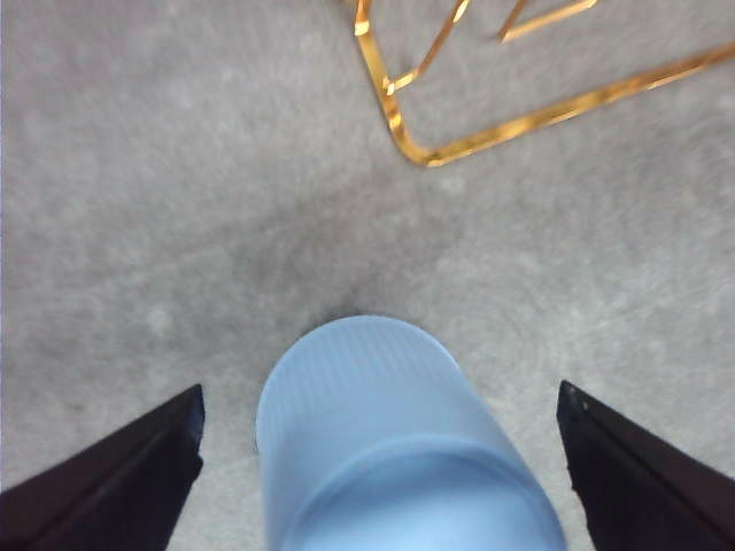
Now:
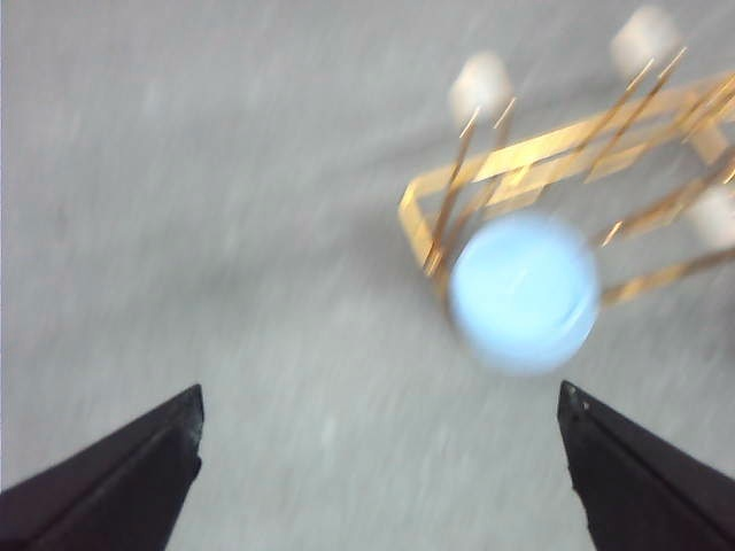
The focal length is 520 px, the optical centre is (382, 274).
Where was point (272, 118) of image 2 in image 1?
out of view
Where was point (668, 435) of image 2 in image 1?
[711, 327]
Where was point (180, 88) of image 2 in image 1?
out of view
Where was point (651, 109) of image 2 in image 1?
out of view
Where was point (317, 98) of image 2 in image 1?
out of view
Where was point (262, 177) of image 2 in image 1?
out of view
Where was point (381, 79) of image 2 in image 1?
out of view
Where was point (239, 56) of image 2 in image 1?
out of view
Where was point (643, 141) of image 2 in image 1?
out of view
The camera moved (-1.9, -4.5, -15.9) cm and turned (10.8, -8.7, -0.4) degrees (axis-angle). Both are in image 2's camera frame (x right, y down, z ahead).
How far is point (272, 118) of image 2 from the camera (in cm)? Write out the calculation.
Same point in image 1: out of view, so can't triangulate
Estimated depth ≈ 40.5 cm
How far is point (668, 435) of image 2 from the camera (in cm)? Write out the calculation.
Same point in image 1: (711, 327)
Lens distortion: small
Corrected for the turn = (711, 327) rotated by (-10.8, 8.7, 0.4) degrees = (851, 446)
Parallax in x = 851 - 668 = 183 px
Pixels from centre = 851 - 382 = 469 px
Depth = (focal length * move right - pixels from centre * move ahead) / parallax = (520 * (-1.9) - 469 * (-15.9)) / 183 = (-988 - (-7457.1)) / 183 = 6469.1 / 183 = 35.4 cm
